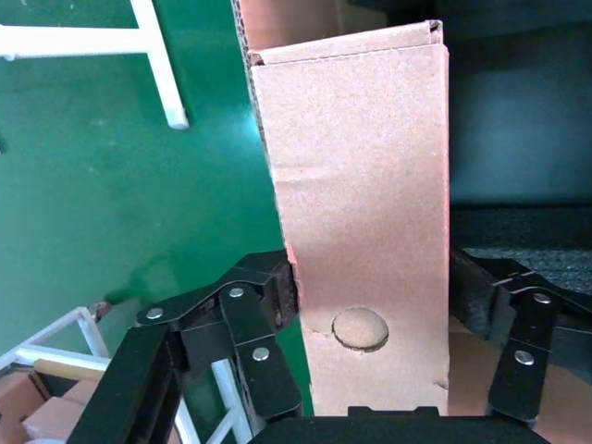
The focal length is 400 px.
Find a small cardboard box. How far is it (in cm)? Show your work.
Pixel: (362, 204)
Opposite edges: (284, 242), (448, 216)
Apparent size = sqrt((448 - 284)^2 + (242 - 216)^2) = 166 px
Actual size ≈ 5.4 cm
Distance from the camera = focal length * actual size / apparent size = 400 * 5.4 / 166 = 13.0 cm
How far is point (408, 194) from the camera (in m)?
0.123
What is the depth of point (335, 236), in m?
0.133
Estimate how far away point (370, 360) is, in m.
0.147
